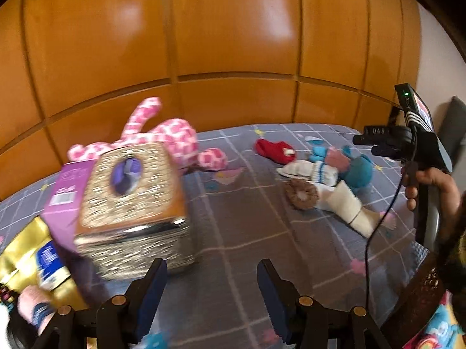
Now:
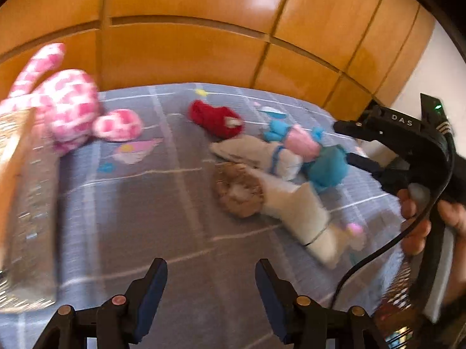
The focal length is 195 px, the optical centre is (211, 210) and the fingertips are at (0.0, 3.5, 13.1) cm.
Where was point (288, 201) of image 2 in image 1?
[332, 196]
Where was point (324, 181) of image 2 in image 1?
[357, 183]
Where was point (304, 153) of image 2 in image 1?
[339, 166]
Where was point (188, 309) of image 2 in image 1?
[282, 262]
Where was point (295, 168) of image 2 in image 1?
[335, 177]
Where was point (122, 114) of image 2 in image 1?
[215, 151]
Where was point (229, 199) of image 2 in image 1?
[296, 200]
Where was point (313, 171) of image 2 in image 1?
[348, 177]
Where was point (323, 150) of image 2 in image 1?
[352, 161]
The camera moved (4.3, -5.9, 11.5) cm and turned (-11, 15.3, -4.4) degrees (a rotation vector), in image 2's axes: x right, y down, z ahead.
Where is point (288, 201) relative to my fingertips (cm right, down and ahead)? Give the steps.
Match in image 1: (332, 196)
Lens distortion: noticeable, but triangulation still works here
With the camera's turn undone = (332, 196) rotated by (11, -15.3, 4.4) degrees = (273, 168)
Shift in y = 168 - 201 = -33 px
Pixels from centre = 168 - 210 = -42 px
Depth = (focal length × move down - pixels from centre × move ahead) / shift = (195 × (-5.9) - (-42) × 11.5) / (-33) = (-1150.5 - (-483)) / (-33) = -667.5 / (-33) = 20.2 cm
Right of the camera ≈ 8.3 cm
Down from the camera ≈ -1.0 cm
Offset = (right, down, depth) - fingertips = (8.3, -1.0, 20.2) - (0.0, 3.5, 13.1) = (8.3, -4.5, 7.1) cm
Would closing now pinch that exact spot? no
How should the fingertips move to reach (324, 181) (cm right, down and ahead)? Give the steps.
Match in image 1: (357, 183)
Lens distortion: too large to triangulate
Estimated depth ≈ 26.3 cm
Right of the camera ≈ 17.3 cm
Down from the camera ≈ -4.5 cm
Offset = (right, down, depth) - fingertips = (17.3, -4.5, 26.3) - (0.0, 3.5, 13.1) = (17.3, -8.0, 13.2) cm
Would closing now pinch that exact spot? no
